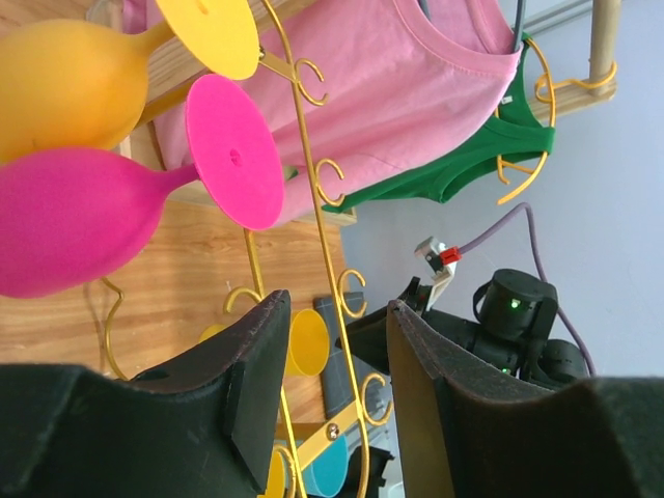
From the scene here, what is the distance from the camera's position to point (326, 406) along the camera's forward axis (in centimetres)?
77.5

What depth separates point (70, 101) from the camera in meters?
0.224

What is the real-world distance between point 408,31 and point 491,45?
0.077 metres

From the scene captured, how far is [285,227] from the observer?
791mm

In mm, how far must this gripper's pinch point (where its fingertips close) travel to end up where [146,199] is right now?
140

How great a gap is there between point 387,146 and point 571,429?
16.42 inches

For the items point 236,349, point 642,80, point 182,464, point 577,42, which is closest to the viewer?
point 182,464

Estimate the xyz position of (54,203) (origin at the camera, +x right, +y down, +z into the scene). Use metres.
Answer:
(-0.146, -0.025, 0.206)

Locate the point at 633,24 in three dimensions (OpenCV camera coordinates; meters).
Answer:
(0.524, -0.405, 0.712)

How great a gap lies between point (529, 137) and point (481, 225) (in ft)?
0.838

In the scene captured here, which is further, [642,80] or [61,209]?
[642,80]

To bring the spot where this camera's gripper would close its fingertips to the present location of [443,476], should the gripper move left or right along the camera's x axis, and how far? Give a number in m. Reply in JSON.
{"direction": "right", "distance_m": 0.019}

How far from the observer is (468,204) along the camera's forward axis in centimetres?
86.3

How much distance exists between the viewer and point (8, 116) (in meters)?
0.234

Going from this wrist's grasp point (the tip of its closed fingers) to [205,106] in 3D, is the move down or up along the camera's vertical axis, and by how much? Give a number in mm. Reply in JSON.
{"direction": "up", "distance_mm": 82}

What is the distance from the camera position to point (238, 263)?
0.661 m

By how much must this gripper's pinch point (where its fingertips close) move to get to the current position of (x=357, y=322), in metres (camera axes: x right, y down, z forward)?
(0.025, 0.070, 0.368)

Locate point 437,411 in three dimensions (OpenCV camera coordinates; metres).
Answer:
(0.017, 0.028, 0.071)

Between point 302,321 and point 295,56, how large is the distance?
0.308m

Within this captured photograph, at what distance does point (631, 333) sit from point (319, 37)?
715 mm

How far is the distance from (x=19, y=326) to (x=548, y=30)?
0.966 m

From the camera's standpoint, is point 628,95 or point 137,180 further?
point 628,95

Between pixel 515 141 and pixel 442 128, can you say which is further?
pixel 515 141

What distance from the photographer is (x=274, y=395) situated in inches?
4.71

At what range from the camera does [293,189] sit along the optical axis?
488 mm

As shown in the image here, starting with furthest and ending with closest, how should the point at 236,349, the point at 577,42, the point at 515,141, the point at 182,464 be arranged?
1. the point at 577,42
2. the point at 515,141
3. the point at 236,349
4. the point at 182,464

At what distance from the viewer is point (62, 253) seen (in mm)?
211
